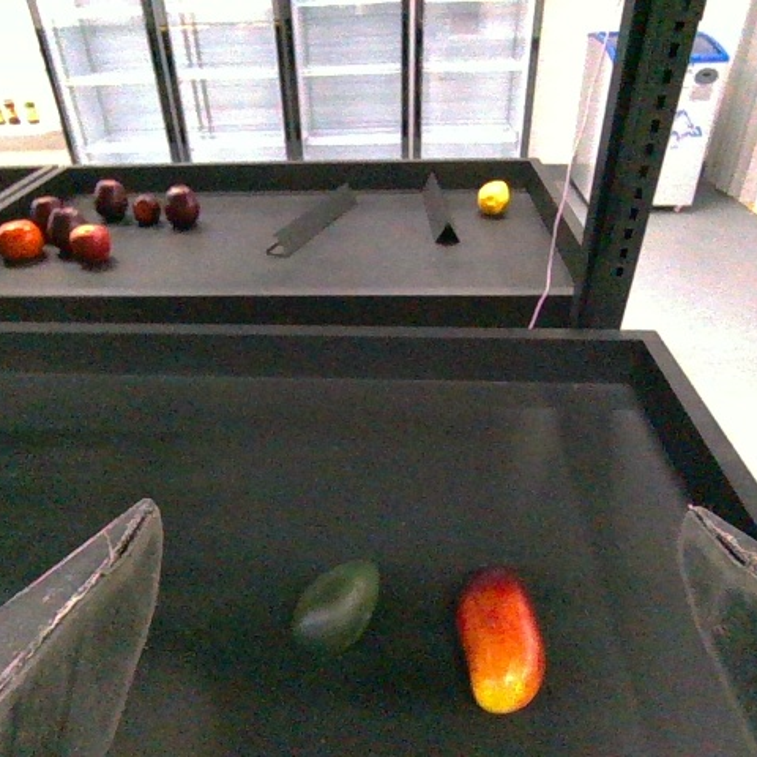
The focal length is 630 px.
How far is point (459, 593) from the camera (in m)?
0.550
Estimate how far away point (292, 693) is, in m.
0.477
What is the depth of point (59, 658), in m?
0.071
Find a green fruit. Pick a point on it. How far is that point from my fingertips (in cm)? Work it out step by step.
Where the fingertips would meet: at (416, 527), depth ≈ 10.0 cm
Green fruit: at (336, 606), depth ≈ 50.3 cm
Forward = object depth - fingertip depth = 50.3 - 10.0 = 40.3 cm
Right of the fingertips ≈ -3.3 cm
Down from the fingertips ≈ 15.4 cm
Total distance = √(forward² + right² + down²) = √(40.3² + (-3.3)² + 15.4²) = 43.3 cm
